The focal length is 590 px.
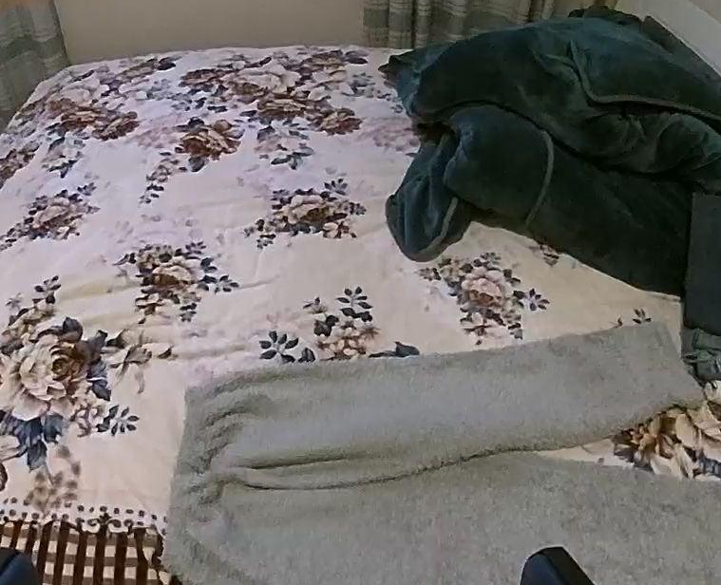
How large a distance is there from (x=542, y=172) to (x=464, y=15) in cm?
106.9

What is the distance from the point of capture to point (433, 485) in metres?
0.77

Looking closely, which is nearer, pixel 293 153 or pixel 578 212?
pixel 578 212

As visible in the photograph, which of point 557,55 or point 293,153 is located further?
point 293,153

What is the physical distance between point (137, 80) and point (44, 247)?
2.536ft

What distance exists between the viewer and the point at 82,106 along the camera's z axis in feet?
4.93

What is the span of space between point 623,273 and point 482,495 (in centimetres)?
59.5

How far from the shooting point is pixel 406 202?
1.15m

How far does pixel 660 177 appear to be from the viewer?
110.1 cm

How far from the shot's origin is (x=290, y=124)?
4.608 ft

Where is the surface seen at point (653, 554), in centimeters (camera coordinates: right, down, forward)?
(44.4, 35.9, 70.6)

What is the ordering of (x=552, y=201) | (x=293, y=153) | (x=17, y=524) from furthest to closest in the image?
(x=293, y=153)
(x=552, y=201)
(x=17, y=524)

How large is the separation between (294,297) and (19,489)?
0.56 metres

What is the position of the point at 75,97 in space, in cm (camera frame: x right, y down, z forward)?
(-84.6, -63.4, 155.6)

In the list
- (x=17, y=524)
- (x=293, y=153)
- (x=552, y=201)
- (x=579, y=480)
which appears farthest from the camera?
(x=293, y=153)

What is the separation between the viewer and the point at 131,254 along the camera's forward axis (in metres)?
1.05

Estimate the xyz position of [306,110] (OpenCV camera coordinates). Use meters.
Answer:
(-0.130, -0.478, 1.455)

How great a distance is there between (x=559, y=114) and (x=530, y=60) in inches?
4.81

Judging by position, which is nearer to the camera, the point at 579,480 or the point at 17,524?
the point at 17,524

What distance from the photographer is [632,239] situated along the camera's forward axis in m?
1.07

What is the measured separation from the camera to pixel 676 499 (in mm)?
775

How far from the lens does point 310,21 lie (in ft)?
6.24

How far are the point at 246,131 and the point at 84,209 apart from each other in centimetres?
44.3
